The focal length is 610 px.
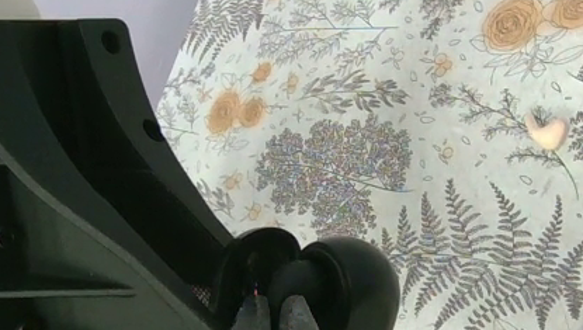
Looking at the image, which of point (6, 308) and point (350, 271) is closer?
point (350, 271)

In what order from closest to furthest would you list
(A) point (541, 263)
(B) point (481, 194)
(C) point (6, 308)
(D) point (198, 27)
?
(C) point (6, 308), (A) point (541, 263), (B) point (481, 194), (D) point (198, 27)

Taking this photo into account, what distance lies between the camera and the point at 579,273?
13.10 inches

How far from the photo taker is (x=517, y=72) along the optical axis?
15.67 inches

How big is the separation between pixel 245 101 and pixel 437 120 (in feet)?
0.68

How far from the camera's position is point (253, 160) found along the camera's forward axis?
544 mm

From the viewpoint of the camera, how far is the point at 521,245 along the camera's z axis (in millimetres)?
359

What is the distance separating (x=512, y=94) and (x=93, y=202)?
307mm

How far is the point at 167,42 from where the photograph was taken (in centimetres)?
72.0

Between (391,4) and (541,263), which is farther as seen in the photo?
(391,4)

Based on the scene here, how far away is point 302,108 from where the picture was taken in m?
0.52

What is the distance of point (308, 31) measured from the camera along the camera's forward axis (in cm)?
54.6

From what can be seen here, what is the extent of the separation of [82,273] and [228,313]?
46mm

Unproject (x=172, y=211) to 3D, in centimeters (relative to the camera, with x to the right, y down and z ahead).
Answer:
(-3.7, 1.4, 18.6)

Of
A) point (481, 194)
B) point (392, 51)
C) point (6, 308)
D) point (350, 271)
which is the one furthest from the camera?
point (392, 51)

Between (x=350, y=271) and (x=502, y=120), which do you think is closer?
(x=350, y=271)

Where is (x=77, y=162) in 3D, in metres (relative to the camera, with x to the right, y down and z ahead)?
(-0.070, -0.001, 0.199)

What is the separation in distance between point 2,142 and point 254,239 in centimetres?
7.1

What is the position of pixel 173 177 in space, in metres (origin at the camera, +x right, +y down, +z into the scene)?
(-0.037, 0.004, 0.191)

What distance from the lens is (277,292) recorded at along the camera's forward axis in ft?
0.48

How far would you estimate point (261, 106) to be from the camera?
55.9 cm

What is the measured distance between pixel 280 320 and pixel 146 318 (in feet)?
0.17

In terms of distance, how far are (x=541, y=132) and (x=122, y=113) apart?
0.874 feet
